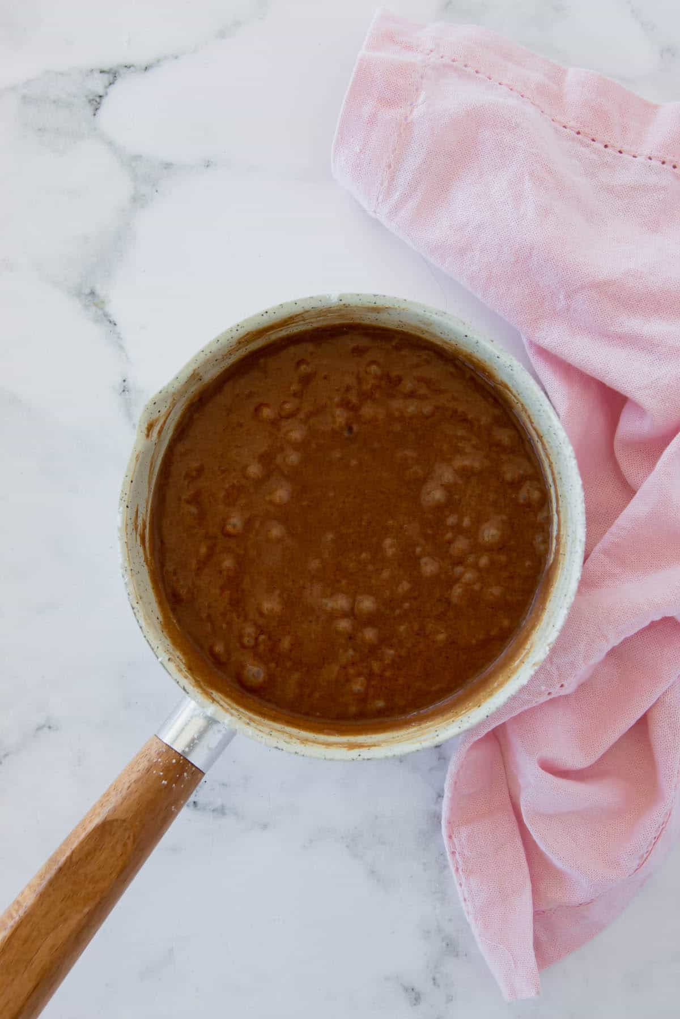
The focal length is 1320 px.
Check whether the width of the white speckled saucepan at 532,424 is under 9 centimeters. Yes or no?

No

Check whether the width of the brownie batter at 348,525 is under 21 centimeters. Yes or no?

Yes

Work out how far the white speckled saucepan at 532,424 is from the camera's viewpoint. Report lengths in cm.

From the lens, the white speckled saucepan at 532,424 is about 51.0 centimeters away.

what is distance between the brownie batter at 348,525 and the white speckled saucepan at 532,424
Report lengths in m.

The real-world distance between the brownie batter at 348,525 and the white speckled saucepan at 532,424 is approximately 0.082 meters.

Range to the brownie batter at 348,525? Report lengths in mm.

The range from the camera to the brownie batter at 348,525 is 501 millimeters.

